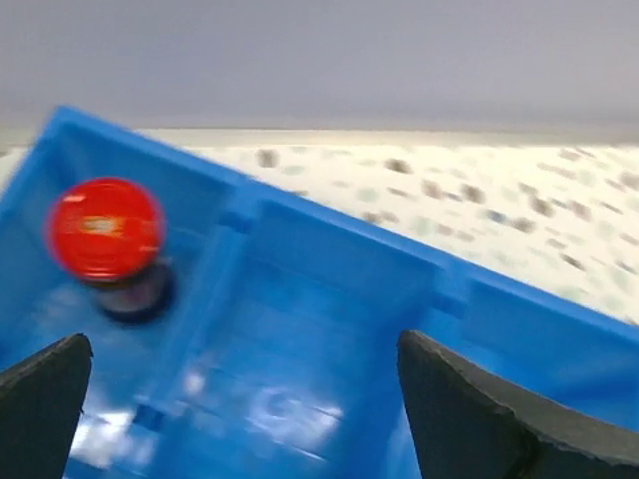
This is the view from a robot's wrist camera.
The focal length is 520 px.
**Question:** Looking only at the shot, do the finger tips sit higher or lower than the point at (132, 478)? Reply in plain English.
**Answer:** In the shot, the finger tips appear higher than the point at (132, 478).

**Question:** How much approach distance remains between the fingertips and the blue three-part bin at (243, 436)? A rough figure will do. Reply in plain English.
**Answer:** Ignoring sideways offset, the blue three-part bin at (243, 436) is ahead of the fingertips along the gripper's axis by 0.08 metres.

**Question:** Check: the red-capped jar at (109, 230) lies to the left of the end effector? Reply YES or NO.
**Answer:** YES

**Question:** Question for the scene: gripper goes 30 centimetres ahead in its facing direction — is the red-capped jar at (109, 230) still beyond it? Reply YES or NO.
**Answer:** NO

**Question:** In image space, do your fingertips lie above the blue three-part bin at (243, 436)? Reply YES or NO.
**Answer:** YES.

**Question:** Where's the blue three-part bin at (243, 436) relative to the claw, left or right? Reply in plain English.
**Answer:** The lateral correction needed for the blue three-part bin at (243, 436) is to the left.

